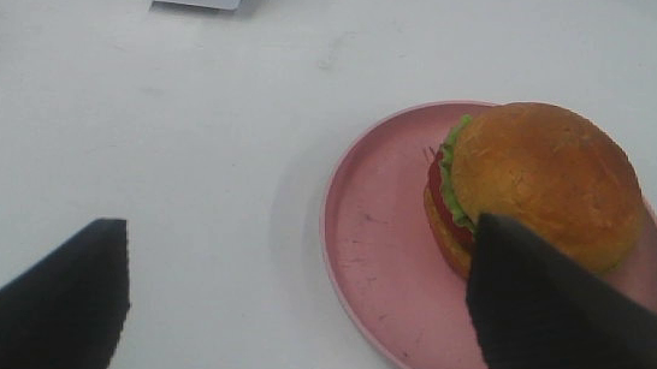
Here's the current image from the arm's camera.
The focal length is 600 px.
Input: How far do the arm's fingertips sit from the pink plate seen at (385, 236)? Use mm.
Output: roughly 287 millimetres
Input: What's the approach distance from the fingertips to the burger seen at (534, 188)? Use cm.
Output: Estimated 17.4 centimetres.
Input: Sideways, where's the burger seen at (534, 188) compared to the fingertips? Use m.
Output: My estimate is 0.126 metres to the right.
